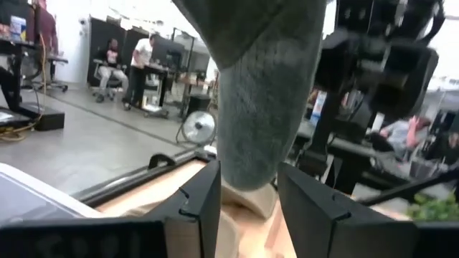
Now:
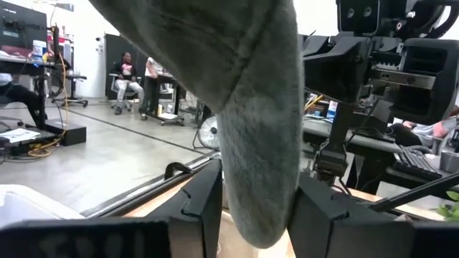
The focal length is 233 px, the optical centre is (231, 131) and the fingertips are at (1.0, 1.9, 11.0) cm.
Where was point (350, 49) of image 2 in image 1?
[340, 44]
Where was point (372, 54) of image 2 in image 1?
[359, 51]
